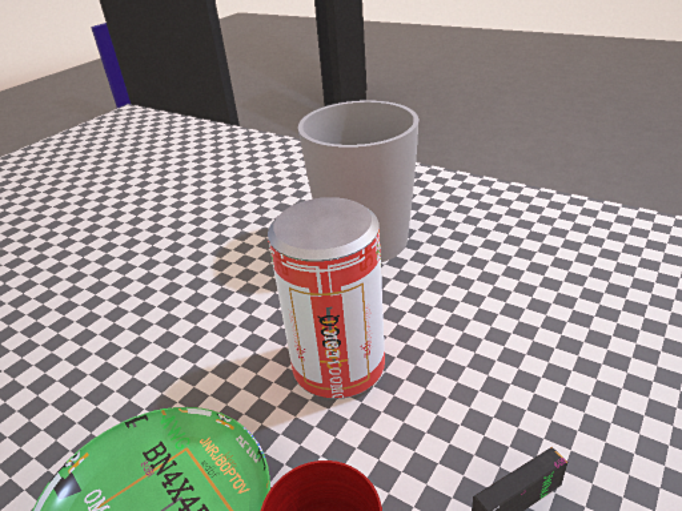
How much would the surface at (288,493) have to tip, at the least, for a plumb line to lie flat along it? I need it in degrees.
6
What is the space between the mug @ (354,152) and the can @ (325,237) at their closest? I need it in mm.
79
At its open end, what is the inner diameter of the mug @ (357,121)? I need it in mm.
92
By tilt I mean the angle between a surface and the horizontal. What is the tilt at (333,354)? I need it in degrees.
90
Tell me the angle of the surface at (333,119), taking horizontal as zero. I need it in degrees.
87
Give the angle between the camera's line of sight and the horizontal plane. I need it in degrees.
35
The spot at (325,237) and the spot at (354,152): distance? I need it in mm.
129
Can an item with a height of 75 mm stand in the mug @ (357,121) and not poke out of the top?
Yes.
